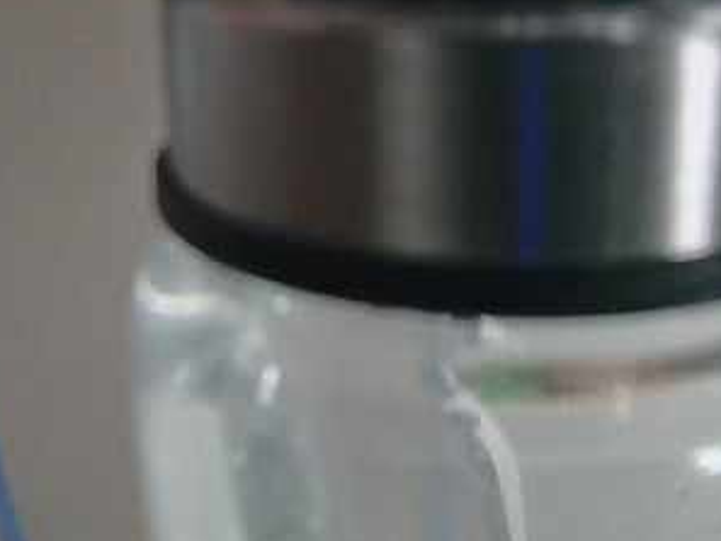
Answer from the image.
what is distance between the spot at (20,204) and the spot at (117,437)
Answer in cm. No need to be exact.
9
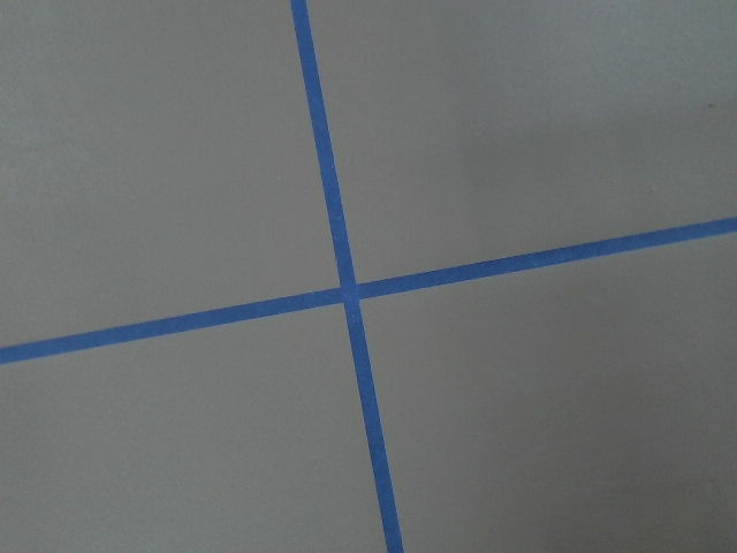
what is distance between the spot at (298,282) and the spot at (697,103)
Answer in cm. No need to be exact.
29
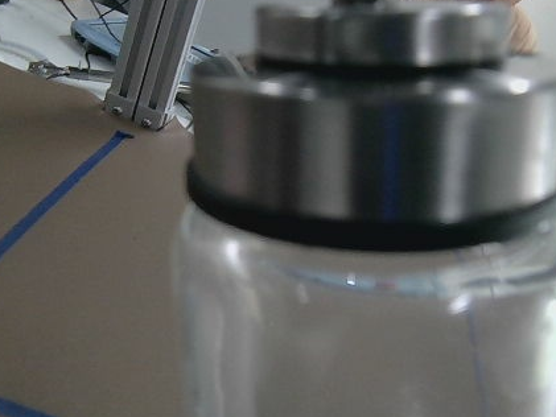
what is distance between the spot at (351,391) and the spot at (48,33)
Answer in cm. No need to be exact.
97
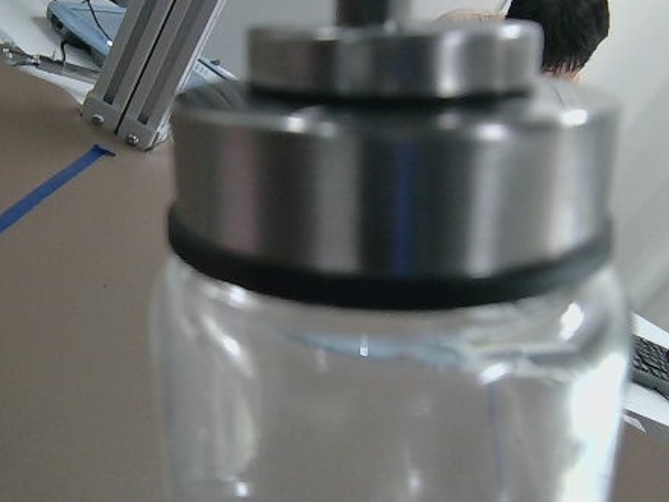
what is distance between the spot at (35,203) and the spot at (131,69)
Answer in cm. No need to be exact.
16
